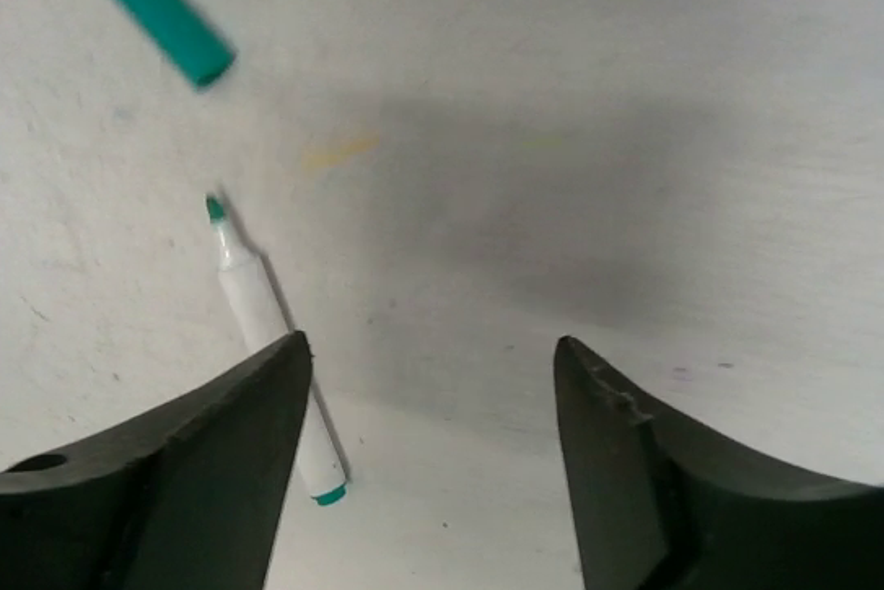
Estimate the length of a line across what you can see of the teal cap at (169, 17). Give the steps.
True span ≈ 1.2 cm
Opposite edges: (150, 35), (187, 1)
Span in the image = √((187 - 150)² + (35 - 1)²) = 50 px
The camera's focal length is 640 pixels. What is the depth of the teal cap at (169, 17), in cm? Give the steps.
Distance from the camera = focal length · true span / span in the image = 640 · 1.2 / 50 = 15.4 cm
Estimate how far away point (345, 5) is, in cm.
14.2
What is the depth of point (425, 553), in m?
0.235
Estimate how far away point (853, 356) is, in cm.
15.2
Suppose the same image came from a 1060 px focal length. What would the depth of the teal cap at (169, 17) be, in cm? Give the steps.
Distance from the camera = focal length · true span / span in the image = 1060 · 1.2 / 50 = 25.4 cm
